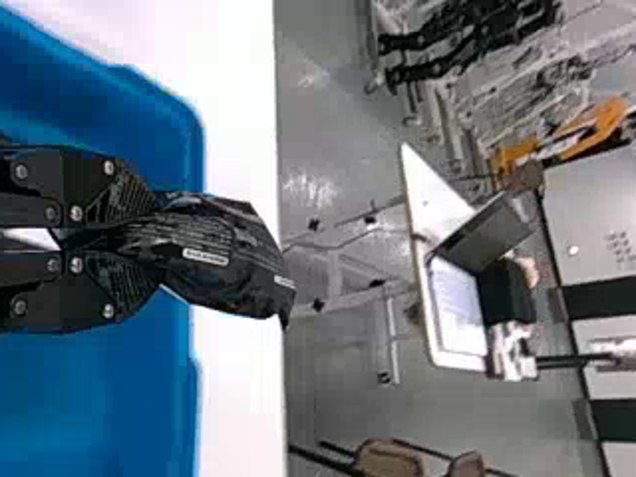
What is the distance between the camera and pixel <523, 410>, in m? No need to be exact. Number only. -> 4.62
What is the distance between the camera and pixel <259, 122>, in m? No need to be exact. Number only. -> 0.55
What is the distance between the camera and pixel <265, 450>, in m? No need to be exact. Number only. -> 0.42
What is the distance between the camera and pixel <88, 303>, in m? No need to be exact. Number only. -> 0.15
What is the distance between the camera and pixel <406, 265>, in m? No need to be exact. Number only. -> 2.91
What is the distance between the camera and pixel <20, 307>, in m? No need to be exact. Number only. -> 0.12
